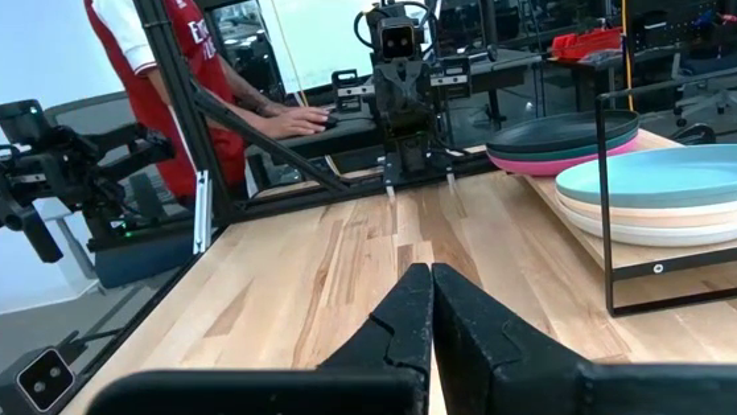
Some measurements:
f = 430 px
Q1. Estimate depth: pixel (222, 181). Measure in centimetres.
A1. 80 centimetres

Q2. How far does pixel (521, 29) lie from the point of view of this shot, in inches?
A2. 129 inches

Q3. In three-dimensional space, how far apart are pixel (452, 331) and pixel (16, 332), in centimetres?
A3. 349 centimetres

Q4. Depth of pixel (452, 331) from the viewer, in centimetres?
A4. 8 centimetres

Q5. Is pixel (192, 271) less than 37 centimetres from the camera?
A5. nope

